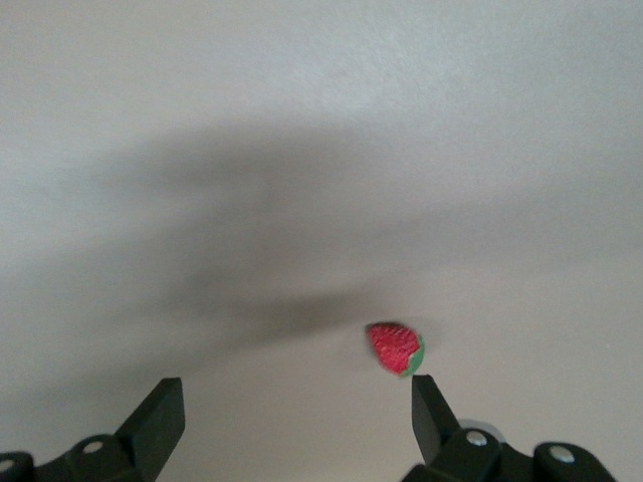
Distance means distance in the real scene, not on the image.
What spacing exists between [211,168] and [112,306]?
0.112m

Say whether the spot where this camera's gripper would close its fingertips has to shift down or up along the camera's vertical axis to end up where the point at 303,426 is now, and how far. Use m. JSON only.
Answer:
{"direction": "down", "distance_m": 0.072}

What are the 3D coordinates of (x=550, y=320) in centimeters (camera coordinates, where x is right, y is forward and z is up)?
(15.1, 25.8, -5.2)

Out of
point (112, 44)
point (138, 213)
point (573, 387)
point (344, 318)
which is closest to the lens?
point (112, 44)

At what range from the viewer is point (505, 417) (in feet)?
0.925

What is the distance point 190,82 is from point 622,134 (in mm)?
246

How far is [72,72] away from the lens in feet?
0.671

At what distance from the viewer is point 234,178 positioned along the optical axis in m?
0.224

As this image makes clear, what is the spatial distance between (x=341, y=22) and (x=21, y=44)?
0.166 m

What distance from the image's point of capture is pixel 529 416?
0.926 feet

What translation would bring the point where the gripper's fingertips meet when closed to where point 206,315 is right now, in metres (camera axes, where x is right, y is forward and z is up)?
(-0.065, 0.085, 0.013)

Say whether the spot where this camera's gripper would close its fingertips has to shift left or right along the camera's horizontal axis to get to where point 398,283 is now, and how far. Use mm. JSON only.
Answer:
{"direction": "right", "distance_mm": 58}

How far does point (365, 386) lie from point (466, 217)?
5.24 inches

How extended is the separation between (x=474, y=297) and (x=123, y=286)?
8.81 inches

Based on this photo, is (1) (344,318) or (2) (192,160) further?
(1) (344,318)

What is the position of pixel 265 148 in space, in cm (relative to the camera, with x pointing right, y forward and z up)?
(-3.3, 21.9, 5.3)

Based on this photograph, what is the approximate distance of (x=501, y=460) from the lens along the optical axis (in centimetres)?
9.8

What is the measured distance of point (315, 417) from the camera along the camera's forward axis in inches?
10.86

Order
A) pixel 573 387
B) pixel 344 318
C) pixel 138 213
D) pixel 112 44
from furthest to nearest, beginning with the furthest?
pixel 573 387, pixel 344 318, pixel 138 213, pixel 112 44

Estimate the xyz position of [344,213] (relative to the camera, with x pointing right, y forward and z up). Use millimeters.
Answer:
(12, 232, 17)

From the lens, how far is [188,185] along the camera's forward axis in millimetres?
224

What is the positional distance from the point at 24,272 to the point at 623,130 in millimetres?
367

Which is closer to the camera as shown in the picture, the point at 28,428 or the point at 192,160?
the point at 192,160

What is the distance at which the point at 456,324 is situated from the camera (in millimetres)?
257

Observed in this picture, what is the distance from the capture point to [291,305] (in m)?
0.249

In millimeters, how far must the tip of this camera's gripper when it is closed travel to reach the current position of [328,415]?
129
